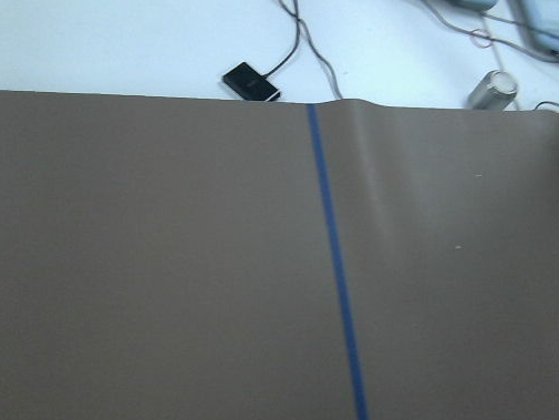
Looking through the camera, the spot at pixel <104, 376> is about 41.5cm away.
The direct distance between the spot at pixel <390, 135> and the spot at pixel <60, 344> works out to 39.0cm.
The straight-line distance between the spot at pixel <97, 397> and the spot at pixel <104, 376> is 1.6cm.
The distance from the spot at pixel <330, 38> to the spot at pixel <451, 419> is 47.3cm.
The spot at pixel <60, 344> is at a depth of 41.9cm.
